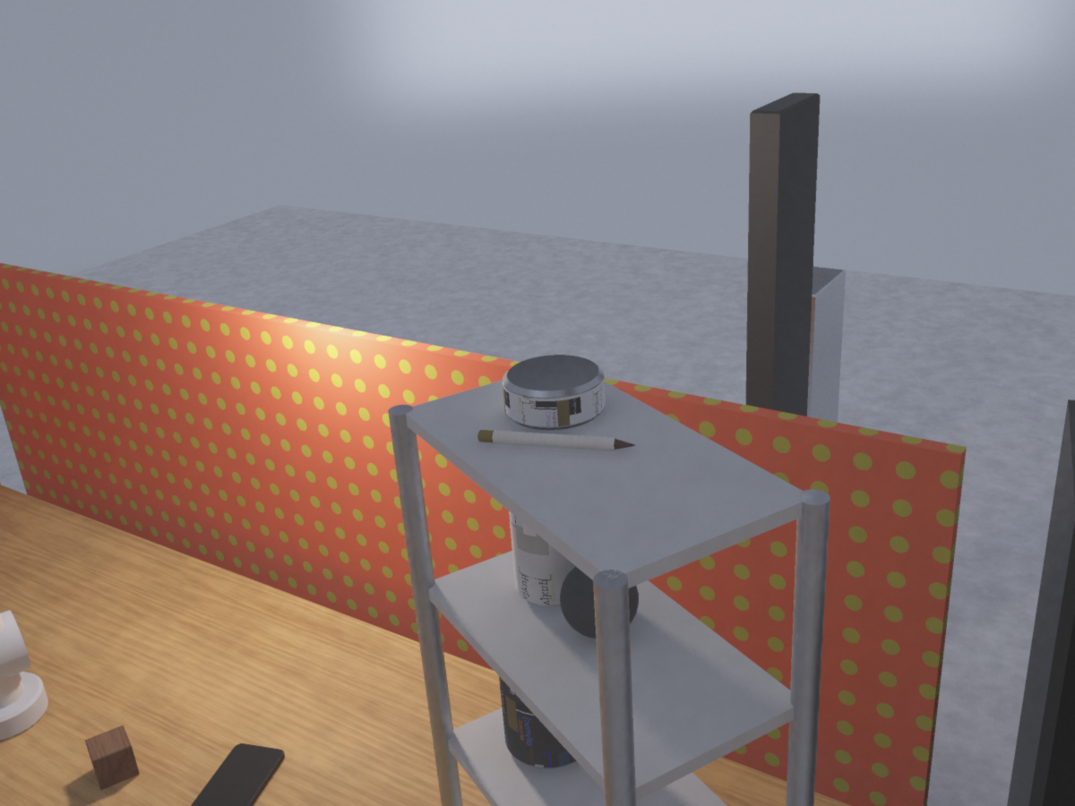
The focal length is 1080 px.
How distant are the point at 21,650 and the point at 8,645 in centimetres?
1.8

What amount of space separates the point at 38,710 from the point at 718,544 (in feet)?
3.629

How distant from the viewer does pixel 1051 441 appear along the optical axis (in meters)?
3.527

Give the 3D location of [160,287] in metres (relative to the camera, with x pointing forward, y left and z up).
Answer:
(5.741, 2.000, 0.616)

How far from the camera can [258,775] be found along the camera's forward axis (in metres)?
1.309

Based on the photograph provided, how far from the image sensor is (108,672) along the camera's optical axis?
1.527 metres

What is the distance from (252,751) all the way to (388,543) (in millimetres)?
365

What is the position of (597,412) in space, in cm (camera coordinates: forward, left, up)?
(89.0, -5.0, -0.8)

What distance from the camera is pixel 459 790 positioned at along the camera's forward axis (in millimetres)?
1110

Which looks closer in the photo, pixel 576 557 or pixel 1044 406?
pixel 576 557

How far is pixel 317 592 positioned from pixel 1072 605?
1.106m

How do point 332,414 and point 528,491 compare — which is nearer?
point 528,491

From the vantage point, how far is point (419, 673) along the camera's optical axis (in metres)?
1.478

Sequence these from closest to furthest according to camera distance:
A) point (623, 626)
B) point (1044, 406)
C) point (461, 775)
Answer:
point (623, 626)
point (461, 775)
point (1044, 406)

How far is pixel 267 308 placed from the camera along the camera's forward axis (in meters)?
5.296

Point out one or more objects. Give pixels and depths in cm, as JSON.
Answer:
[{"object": "cube", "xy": [112, 757], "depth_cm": 130.7}, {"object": "pen", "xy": [552, 440], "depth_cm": 84.7}]

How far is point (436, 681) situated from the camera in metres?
1.045

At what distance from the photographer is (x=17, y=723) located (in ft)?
4.624
